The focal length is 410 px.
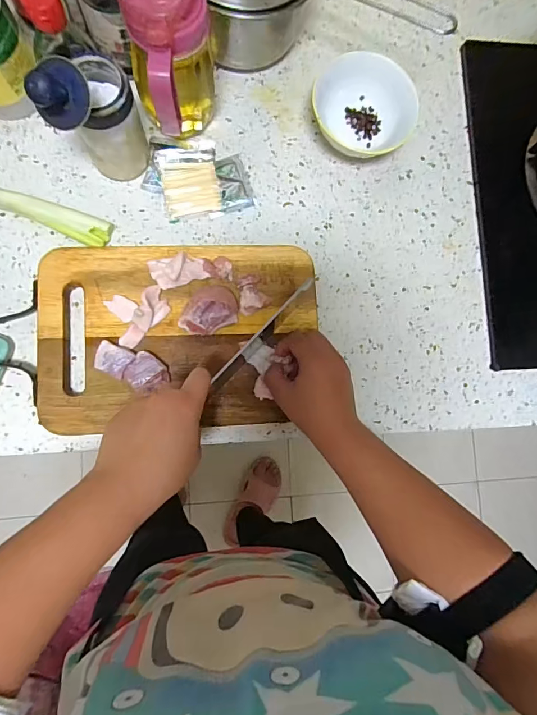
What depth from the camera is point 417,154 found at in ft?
1.730

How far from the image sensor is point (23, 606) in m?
0.230

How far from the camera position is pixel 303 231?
1.632 ft

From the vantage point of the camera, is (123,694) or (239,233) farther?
(239,233)

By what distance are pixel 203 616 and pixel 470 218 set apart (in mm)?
530

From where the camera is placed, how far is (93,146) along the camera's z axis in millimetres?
411

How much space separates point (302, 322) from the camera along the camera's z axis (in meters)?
0.466

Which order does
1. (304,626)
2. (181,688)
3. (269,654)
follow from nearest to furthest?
(181,688) → (269,654) → (304,626)

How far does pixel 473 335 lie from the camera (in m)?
0.511

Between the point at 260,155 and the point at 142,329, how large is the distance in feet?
0.853

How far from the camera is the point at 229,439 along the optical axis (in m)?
0.462

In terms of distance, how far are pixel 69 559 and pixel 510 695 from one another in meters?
0.273

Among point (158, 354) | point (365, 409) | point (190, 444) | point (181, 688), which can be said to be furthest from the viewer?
point (365, 409)

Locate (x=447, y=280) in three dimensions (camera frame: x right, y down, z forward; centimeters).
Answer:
(22.6, -9.8, 51.5)

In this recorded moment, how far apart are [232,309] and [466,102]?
43.8 cm

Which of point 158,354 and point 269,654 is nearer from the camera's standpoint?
point 269,654

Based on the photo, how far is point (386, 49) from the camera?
542 millimetres

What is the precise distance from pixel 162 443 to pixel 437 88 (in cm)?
57.4

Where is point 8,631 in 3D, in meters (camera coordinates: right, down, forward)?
(-0.141, 0.149, 0.221)

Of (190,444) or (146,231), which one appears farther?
(146,231)

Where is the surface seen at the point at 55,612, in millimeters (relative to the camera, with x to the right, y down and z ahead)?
(-126, 151, 241)

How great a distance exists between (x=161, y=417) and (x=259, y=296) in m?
0.188

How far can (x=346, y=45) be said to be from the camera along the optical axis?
1.732 feet
